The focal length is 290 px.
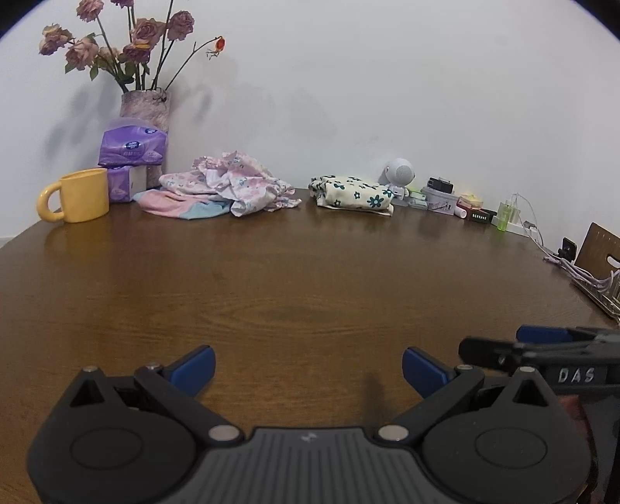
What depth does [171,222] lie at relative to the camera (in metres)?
0.395

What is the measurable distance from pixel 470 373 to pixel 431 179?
34.06 inches

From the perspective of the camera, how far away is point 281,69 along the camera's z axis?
600mm

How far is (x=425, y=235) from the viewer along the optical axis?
0.525m

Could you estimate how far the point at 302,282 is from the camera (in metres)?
0.287

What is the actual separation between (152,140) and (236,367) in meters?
0.496

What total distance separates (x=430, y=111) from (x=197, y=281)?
83.3 centimetres

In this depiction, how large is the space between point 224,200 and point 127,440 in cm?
45.2

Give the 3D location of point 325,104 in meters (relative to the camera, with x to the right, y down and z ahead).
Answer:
(0.042, -0.469, 0.666)

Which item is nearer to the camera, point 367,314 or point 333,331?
point 333,331

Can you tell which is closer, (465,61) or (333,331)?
(333,331)

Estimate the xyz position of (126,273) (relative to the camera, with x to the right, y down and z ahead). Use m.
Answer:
(-0.185, -0.007, 0.250)

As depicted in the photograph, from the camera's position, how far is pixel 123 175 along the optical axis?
0.435 m

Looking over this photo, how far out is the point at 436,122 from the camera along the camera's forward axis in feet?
2.398

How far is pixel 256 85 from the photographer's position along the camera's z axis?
610 mm

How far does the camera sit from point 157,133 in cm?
45.3

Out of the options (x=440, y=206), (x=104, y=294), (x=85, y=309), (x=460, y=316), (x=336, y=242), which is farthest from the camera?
(x=440, y=206)

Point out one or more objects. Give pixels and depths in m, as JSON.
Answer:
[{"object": "yellow ceramic mug", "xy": [80, 196], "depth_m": 0.342}, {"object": "dark brown wooden table", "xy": [295, 271], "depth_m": 0.303}]
